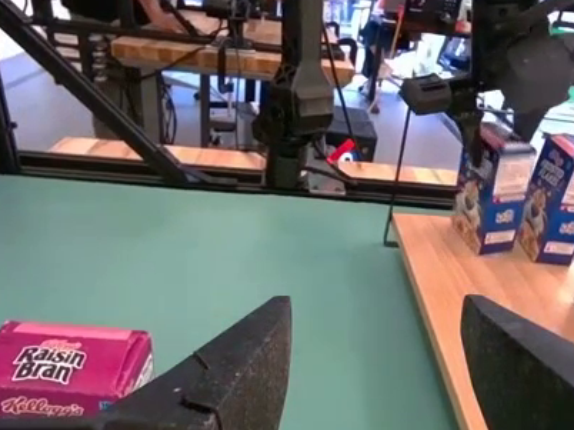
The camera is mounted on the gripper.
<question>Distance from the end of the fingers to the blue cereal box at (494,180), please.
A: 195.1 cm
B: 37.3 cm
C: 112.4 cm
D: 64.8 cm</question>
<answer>B</answer>
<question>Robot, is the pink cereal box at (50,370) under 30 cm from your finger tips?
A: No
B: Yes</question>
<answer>B</answer>
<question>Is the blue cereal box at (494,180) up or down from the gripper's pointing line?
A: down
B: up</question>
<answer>A</answer>
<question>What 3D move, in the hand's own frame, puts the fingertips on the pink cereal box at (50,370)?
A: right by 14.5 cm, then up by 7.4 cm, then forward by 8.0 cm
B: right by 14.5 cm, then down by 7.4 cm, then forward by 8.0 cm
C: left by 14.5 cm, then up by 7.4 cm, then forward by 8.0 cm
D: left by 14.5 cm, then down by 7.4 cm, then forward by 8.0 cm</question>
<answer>D</answer>
